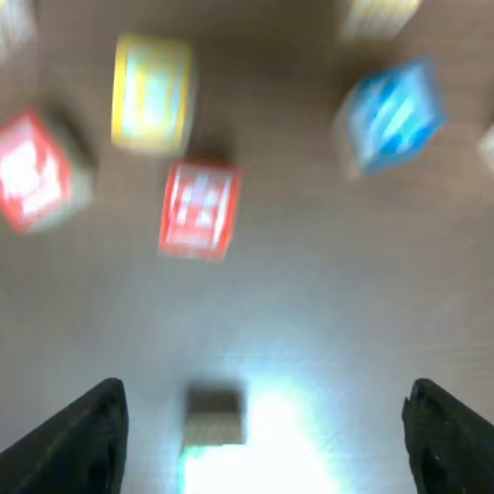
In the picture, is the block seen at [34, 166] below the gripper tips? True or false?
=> False
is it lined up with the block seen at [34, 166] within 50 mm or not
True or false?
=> False
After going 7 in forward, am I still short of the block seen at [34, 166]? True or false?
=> False
